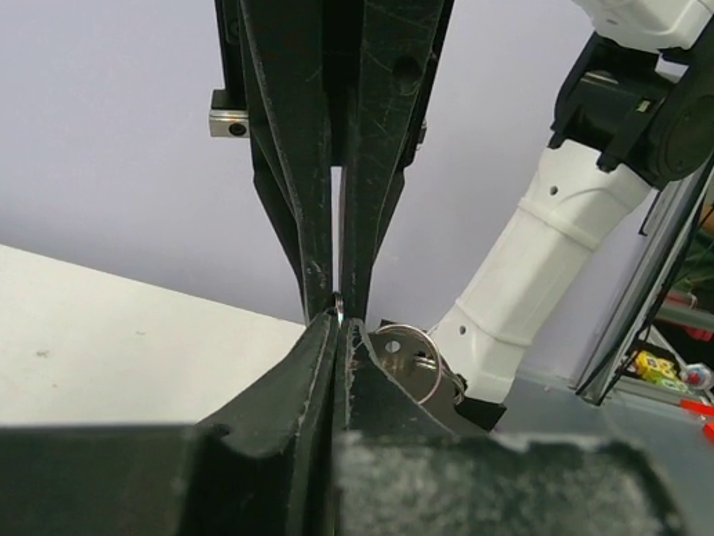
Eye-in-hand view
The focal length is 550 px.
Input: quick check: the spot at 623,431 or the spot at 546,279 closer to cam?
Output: spot at 546,279
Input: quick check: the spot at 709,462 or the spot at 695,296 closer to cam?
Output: spot at 709,462
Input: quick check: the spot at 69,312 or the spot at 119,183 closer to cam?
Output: spot at 69,312
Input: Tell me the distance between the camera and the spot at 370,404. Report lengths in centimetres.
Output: 8.7
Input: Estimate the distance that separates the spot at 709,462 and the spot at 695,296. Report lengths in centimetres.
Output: 71.7
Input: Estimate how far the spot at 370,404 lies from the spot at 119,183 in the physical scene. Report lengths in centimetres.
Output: 71.7
